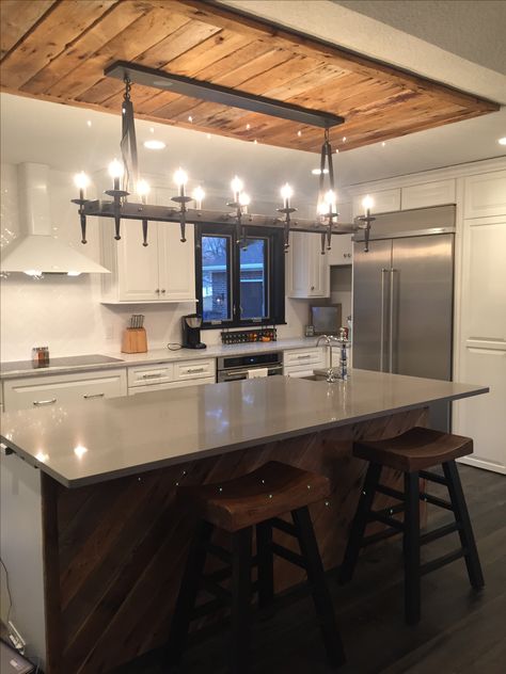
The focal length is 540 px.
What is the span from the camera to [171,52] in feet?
6.52

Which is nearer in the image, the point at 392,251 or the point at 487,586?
the point at 487,586

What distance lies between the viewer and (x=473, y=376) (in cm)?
417

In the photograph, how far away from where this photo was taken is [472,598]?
8.19 feet

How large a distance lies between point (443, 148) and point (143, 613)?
325 centimetres

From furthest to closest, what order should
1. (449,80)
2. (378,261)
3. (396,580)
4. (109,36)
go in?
(378,261) → (396,580) → (449,80) → (109,36)

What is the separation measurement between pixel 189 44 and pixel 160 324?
310 centimetres

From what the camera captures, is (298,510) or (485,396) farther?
(485,396)

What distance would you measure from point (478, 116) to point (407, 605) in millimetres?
2448

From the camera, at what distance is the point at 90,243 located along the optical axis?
14.3 feet

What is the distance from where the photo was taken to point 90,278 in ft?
14.4

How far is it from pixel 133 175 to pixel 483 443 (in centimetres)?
335

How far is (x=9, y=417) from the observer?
2.26 m

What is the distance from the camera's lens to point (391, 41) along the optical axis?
1.86m

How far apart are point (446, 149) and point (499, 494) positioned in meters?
2.38

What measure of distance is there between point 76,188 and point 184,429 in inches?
110

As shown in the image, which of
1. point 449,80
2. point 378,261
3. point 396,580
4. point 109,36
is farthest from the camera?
point 378,261

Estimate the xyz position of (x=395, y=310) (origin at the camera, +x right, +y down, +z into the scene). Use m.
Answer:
(1.21, -0.22, 4.60)

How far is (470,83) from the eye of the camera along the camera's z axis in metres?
2.31

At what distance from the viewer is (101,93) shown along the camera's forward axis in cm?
237

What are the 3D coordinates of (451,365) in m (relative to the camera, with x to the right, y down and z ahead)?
(1.57, 0.22, 4.29)

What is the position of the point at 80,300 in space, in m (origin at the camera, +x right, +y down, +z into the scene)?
(-1.37, -0.29, 4.33)
